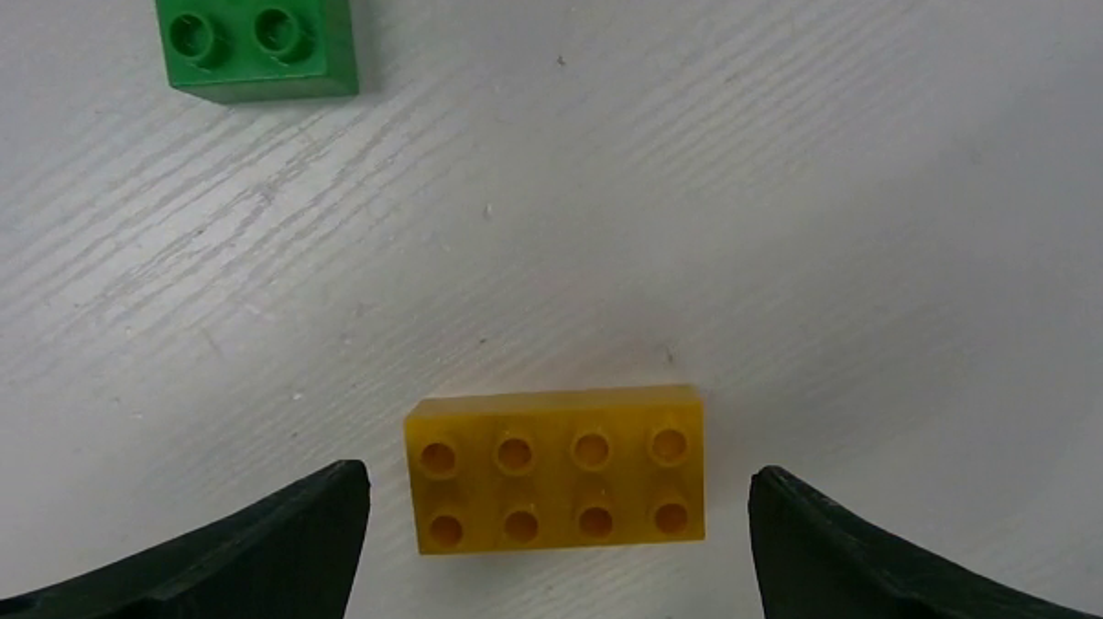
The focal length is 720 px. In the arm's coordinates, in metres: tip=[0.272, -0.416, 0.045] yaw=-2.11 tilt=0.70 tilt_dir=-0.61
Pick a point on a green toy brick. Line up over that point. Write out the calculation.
Green toy brick: pixel (253, 19)
Where the gripper would land: (552, 479)
Gap right in the picture: about -0.052 m
Gap up in the picture: about 0.088 m
Picture right, in the arm's axes = (cos(yaw), sin(yaw)) = (cos(-2.11), sin(-2.11)) = (-0.513, -0.858)
Picture up, in the arm's axes = (-sin(yaw), cos(yaw)) = (0.858, -0.513)
Move = gap right * picture right + gap up * picture up = -0.052 * (-0.513, -0.858) + 0.088 * (0.858, -0.513) = (0.102, -0.001) m
Goal = tip + move = (0.272, -0.416) + (0.102, -0.001) = (0.374, -0.417) m
Distance to move = sqrt(0.102^2 + (-0.001)^2) = 0.102 m
Already lined up (within 0.02 m)? 0.102 >= 0.02, so no
